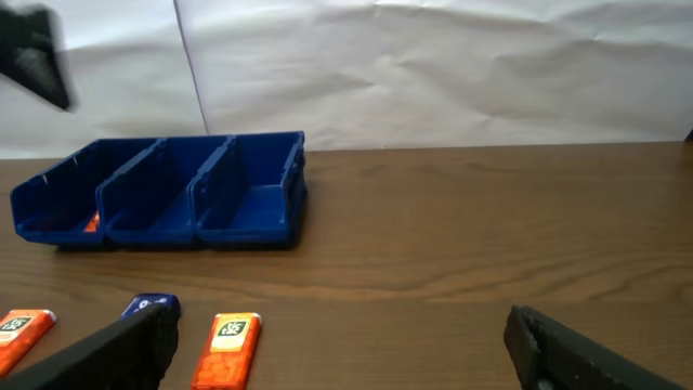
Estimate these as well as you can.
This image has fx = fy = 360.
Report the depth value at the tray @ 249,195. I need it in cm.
47.2 cm

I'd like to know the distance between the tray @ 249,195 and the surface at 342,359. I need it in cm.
26.8 cm

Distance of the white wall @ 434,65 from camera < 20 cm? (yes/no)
No

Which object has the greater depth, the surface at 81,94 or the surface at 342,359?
The surface at 81,94

